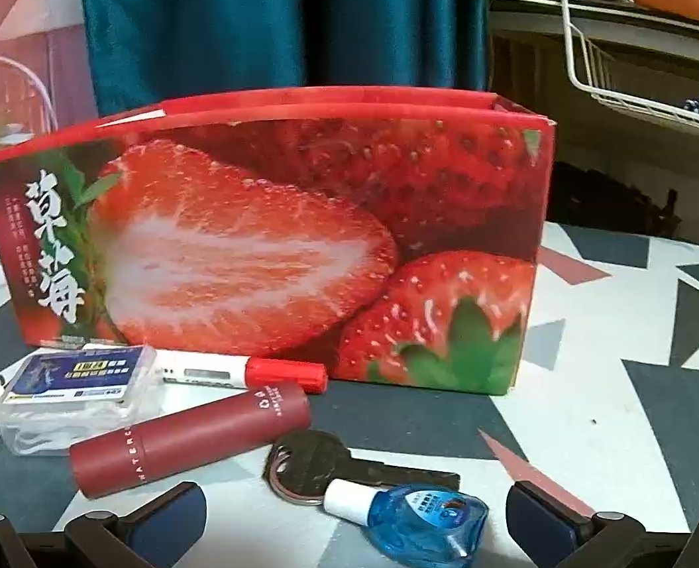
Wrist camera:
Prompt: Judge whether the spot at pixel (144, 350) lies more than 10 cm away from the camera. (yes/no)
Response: yes

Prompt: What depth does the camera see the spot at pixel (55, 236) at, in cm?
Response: about 23.3 cm

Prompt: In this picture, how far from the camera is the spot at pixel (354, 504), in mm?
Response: about 154 mm

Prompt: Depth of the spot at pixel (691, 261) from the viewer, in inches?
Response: about 15.9 in

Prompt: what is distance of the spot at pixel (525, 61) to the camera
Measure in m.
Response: about 0.862 m

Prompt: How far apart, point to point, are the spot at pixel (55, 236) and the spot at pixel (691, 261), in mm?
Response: about 517 mm

